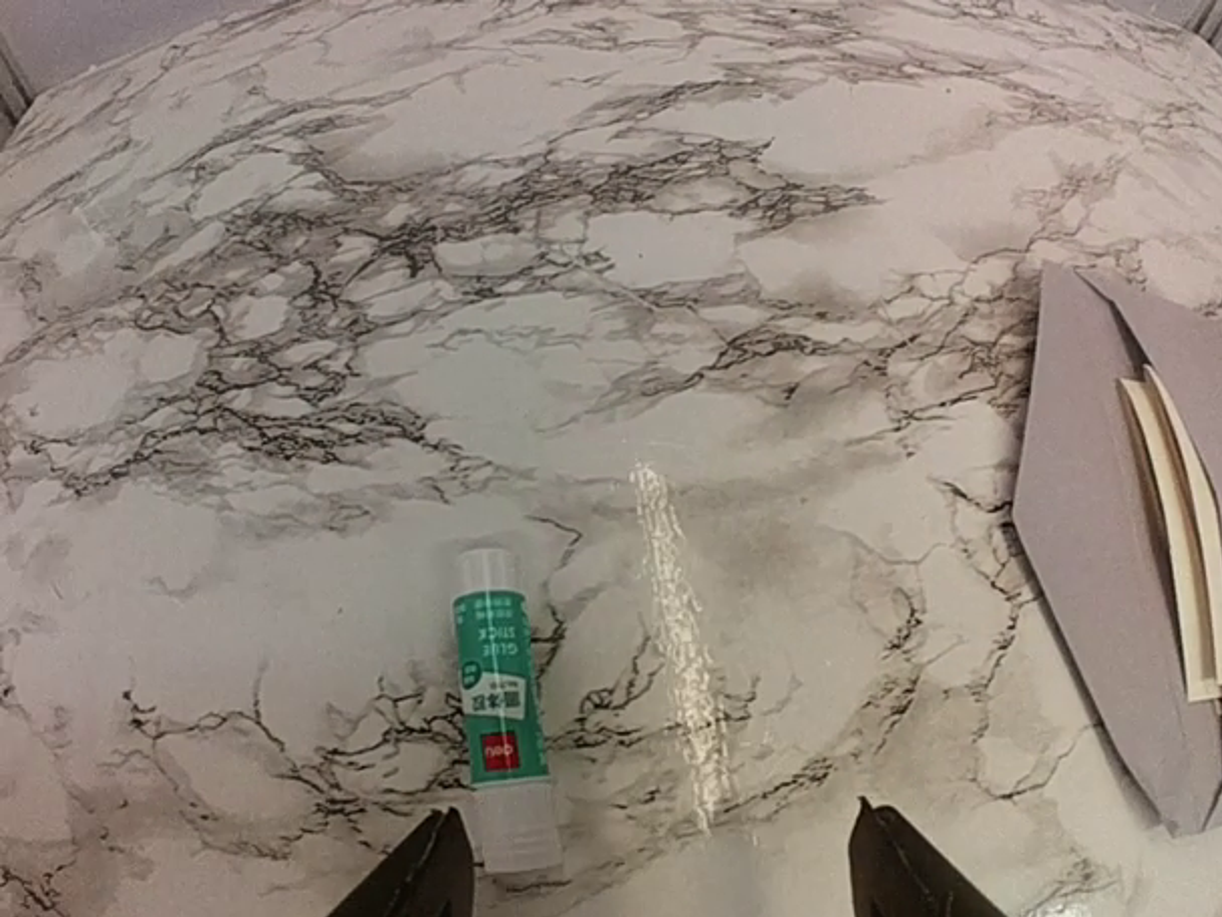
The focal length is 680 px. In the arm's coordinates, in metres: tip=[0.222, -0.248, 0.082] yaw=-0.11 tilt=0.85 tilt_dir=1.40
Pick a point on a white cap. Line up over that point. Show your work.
White cap: pixel (519, 843)
Going straight down, the gripper lands at: (646, 822)
Offset right in the image ≈ -0.031 m
Offset up in the image ≈ -0.006 m
Image right, in the arm's axes = (cos(yaw), sin(yaw)) = (cos(-0.11), sin(-0.11)) = (0.994, -0.110)
Image up, in the arm's axes = (-sin(yaw), cos(yaw)) = (0.110, 0.994)
Move = offset right × image right + offset up × image up = -0.031 × (0.994, -0.110) + (-0.006) × (0.110, 0.994) = (-0.031, -0.003) m
New position = tip + move = (0.222, -0.248) + (-0.031, -0.003) = (0.191, -0.251) m
Distance to move = √((-0.031)² + (-0.003)²) = 0.031 m
Lined up before moving (within 0.02 m)? 0.031 ≥ 0.02, so no
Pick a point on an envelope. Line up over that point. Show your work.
Envelope: pixel (1208, 763)
Going straight down, the gripper lands at: (646, 822)
Offset right in the image ≈ 0.185 m
Offset up in the image ≈ -0.008 m (as if seen from straight overhead; perspective puts the point's pixel above the landing spot)
Image right, in the arm's axes = (cos(yaw), sin(yaw)) = (cos(-0.11), sin(-0.11)) = (0.994, -0.110)
Image up, in the arm's axes = (-sin(yaw), cos(yaw)) = (0.110, 0.994)
Move = offset right × image right + offset up × image up = 0.185 × (0.994, -0.110) + (-0.008) × (0.110, 0.994) = (0.183, -0.028) m
New position = tip + move = (0.222, -0.248) + (0.183, -0.028) = (0.405, -0.276) m
Distance to move = √(0.183² + (-0.028)²) = 0.185 m
Lined up before moving (within 0.02 m)? 0.185 ≥ 0.02, so no
